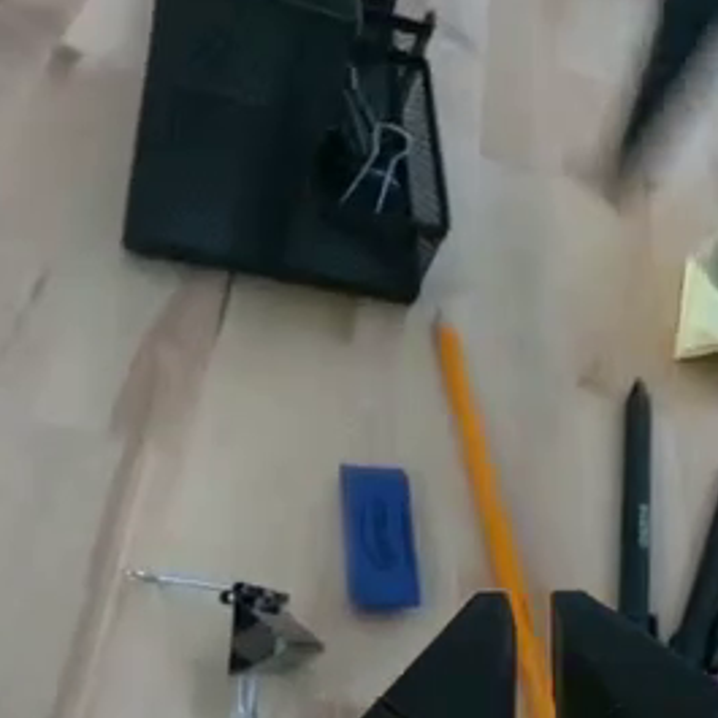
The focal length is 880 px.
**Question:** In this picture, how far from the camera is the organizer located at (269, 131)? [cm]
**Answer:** Roughly 33.5cm.

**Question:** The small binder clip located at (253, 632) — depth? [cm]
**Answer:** Its depth is about 21.3cm.

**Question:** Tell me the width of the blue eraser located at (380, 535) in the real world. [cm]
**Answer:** I'd put it at 2.1cm.

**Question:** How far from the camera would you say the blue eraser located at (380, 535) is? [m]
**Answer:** The blue eraser located at (380, 535) sits about 0.263m away.

